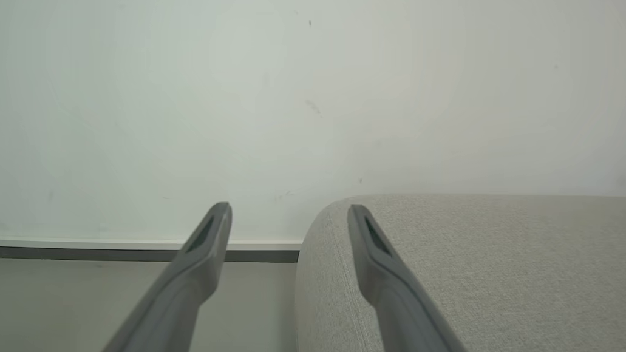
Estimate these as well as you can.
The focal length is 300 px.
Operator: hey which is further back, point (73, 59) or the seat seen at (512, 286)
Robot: Point (73, 59).
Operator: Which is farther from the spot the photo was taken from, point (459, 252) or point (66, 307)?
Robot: Point (66, 307).
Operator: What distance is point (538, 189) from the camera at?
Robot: 804 mm.
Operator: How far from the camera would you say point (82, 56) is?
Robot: 563 mm.
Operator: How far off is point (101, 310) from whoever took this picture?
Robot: 617 mm.
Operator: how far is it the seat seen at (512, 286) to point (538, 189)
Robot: 652 mm.
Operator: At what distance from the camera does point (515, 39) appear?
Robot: 642 mm.
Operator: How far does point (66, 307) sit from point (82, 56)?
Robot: 554 mm.
